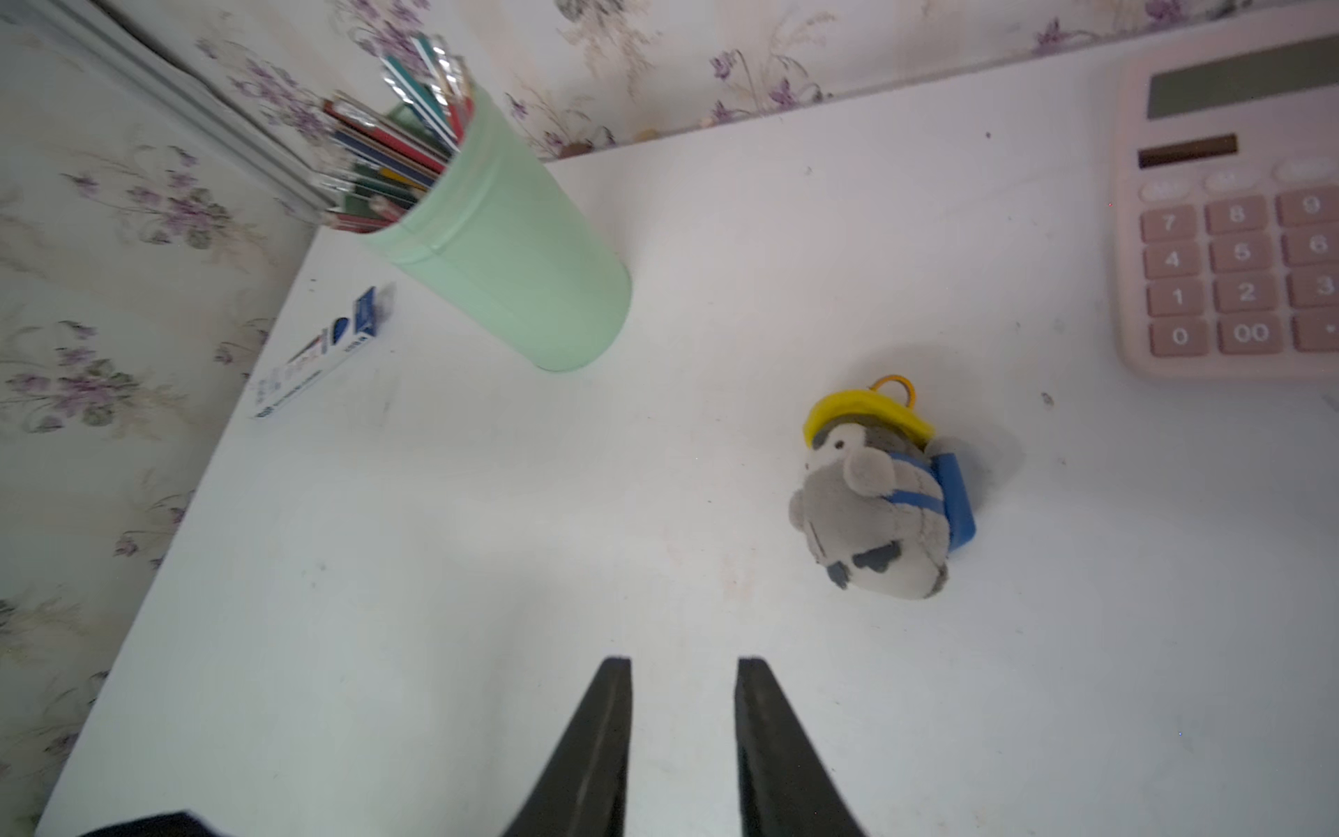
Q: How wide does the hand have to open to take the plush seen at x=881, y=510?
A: 76 mm
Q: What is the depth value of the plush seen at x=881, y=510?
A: 185 mm
